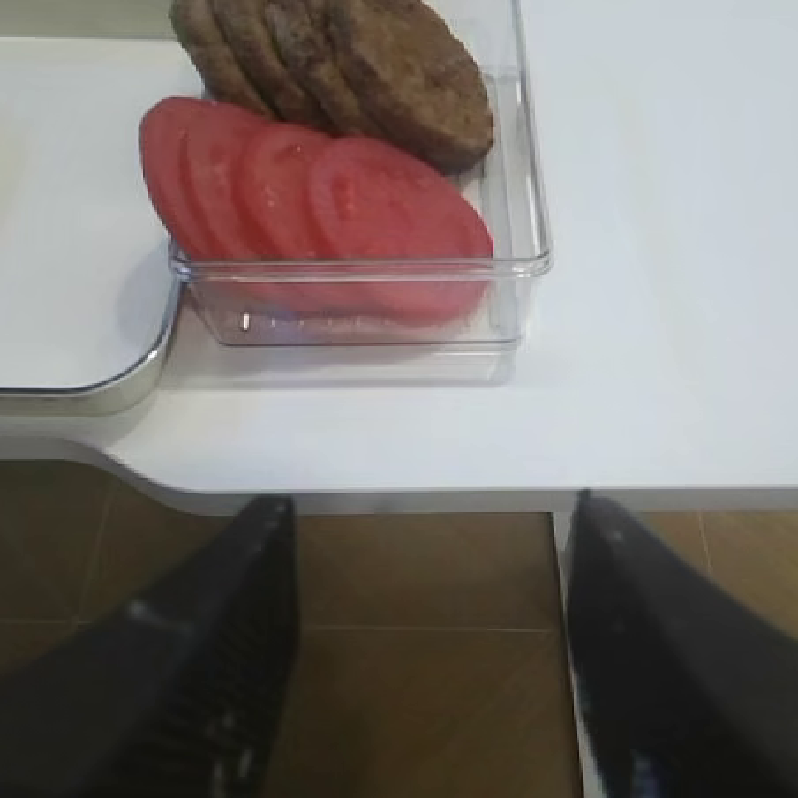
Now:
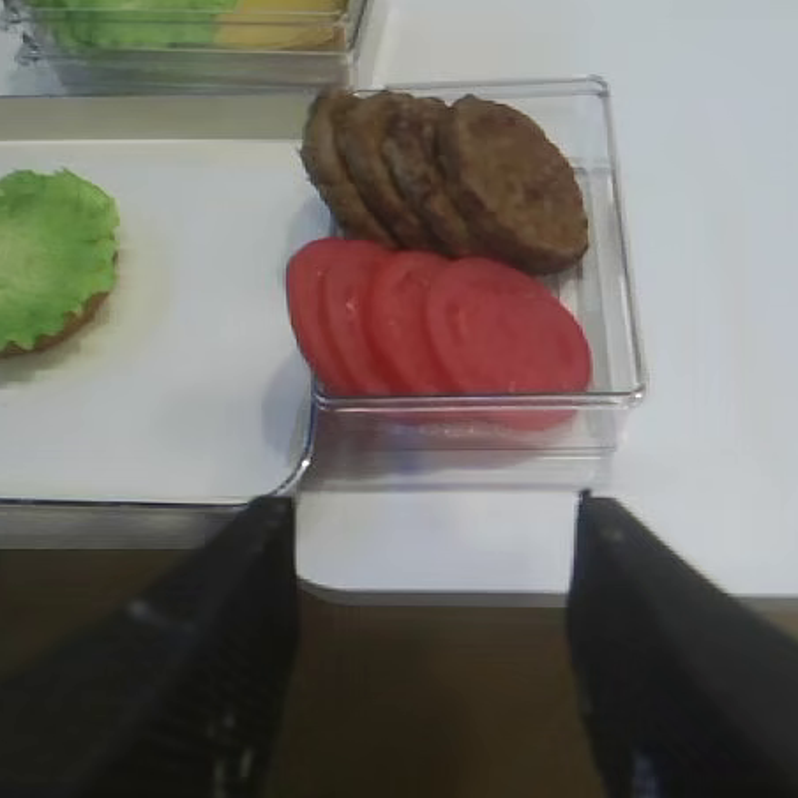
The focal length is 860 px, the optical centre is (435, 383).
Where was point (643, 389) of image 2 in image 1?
[547, 255]
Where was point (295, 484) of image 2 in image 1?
[147, 374]
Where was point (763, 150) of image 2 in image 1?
[676, 66]
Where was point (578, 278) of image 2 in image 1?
[481, 176]
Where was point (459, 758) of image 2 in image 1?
[369, 774]
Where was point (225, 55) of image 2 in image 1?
out of view
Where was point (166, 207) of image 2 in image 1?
[24, 101]
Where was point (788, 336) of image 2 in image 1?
[703, 237]
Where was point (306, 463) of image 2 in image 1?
[163, 347]
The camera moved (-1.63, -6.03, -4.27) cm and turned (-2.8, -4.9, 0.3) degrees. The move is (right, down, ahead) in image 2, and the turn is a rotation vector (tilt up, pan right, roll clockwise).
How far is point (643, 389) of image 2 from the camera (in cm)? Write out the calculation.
Same point in image 1: (547, 255)
Lens distortion: small
Corrected for the turn = (547, 255) rotated by (2.8, 4.9, -0.3) degrees = (623, 209)
Disparity in y = 209 - 389 = -180 px
Pixels from centre = 209 - 383 = -174 px
Depth = (focal length * move down - pixels from centre * move ahead) / disparity = (860 * (-6.03) - (-174) * (-4.27)) / (-180) = (-5185.8 - 742.98) / (-180) = -5928.78 / (-180) = 32.9 cm
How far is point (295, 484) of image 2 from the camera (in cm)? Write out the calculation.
Same point in image 1: (147, 374)
Lens distortion: small
Corrected for the turn = (147, 374) rotated by (2.8, 4.9, -0.3) degrees = (226, 334)
Disparity in y = 334 - 484 = -150 px
Pixels from centre = 334 - 383 = -49 px
Depth = (focal length * move down - pixels from centre * move ahead) / disparity = (860 * (-6.03) - (-49) * (-4.27)) / (-150) = (-5185.8 - 209.23) / (-150) = -5395.03 / (-150) = 36.0 cm
